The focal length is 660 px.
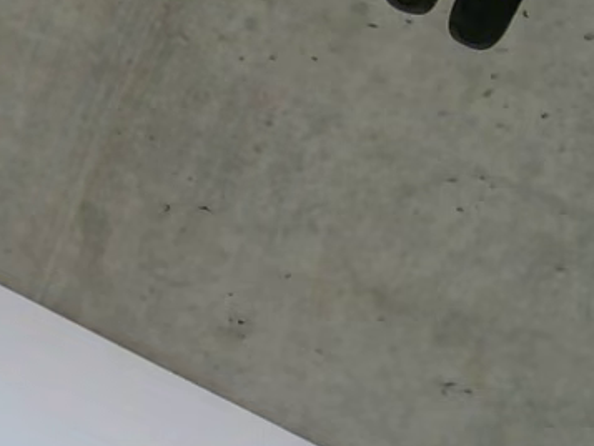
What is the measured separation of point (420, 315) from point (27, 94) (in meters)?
0.456

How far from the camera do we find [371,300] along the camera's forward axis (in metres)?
0.636

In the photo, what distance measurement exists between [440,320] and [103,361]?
1.043 feet

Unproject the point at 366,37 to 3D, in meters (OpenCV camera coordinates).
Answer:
(0.064, -0.173, 0.613)

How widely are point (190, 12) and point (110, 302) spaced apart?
30.7 cm

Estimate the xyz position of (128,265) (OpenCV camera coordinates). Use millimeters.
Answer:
(-173, 44, 665)

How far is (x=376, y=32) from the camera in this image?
2.007 ft

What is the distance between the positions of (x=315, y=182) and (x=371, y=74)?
0.114 meters

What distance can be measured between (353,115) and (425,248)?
14.0 cm

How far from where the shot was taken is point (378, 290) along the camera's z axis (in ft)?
2.081

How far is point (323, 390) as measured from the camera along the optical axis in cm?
65.0

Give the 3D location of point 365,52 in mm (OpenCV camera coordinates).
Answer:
(63, -159, 615)

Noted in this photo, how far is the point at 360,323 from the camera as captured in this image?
0.640m

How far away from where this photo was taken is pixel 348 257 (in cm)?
63.5

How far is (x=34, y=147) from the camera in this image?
0.667m

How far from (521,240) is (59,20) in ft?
1.645

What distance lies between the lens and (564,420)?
623mm

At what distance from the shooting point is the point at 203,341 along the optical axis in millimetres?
661
